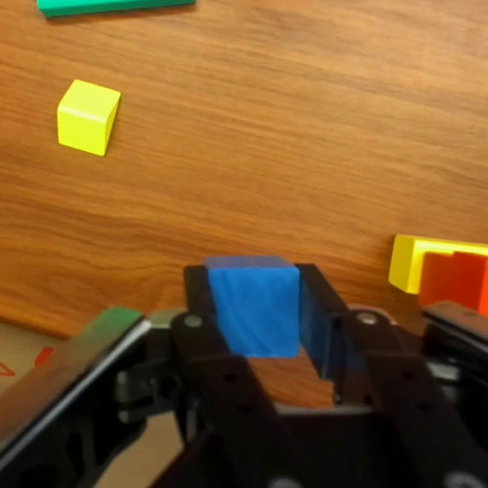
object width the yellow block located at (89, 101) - 3.2cm
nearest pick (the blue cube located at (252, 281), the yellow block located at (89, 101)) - The blue cube
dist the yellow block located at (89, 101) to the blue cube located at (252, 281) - 17.1cm
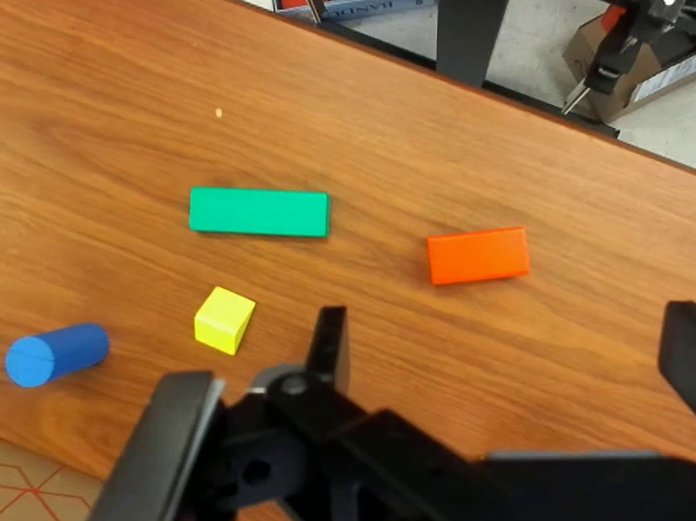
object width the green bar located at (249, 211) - 2.9cm
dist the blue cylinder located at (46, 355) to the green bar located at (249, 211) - 14.4cm
